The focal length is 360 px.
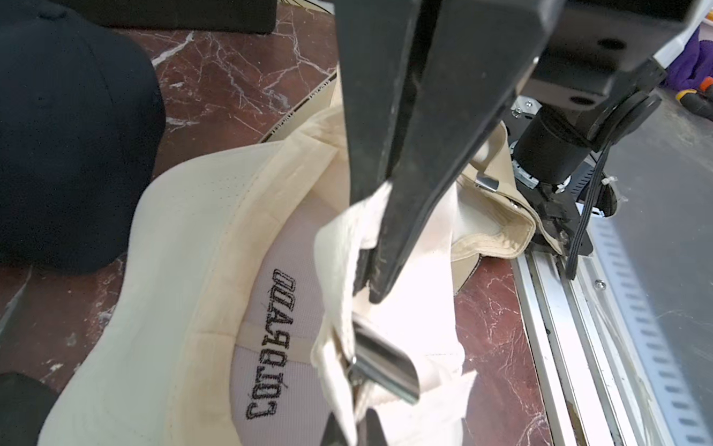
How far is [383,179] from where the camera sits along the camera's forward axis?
0.297 ft

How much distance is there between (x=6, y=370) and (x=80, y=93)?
0.514 feet

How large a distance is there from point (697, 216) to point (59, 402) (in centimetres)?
60.6

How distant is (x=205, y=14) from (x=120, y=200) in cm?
28.6

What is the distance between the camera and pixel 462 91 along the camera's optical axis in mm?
76

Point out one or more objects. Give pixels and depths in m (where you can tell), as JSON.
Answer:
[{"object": "buckle", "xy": [382, 363]}, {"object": "cream cap", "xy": [149, 321]}, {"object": "strap", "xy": [340, 255], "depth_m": 0.085}]

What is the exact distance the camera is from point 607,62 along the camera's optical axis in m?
0.10

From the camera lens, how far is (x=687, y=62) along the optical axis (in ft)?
1.86

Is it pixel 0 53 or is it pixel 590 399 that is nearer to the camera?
pixel 0 53

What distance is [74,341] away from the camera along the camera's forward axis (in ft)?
0.73

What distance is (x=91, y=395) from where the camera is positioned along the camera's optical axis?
0.17 metres

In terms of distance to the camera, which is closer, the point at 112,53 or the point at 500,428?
the point at 112,53

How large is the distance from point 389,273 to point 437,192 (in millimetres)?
25

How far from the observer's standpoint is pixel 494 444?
243mm

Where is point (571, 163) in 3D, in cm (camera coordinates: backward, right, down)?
(-35.0, 20.8, -5.4)

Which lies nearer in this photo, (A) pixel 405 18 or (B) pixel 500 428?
(A) pixel 405 18

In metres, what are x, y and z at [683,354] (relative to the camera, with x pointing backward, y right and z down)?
(-0.314, 0.282, 0.105)

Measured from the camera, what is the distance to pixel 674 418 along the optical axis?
27.9cm
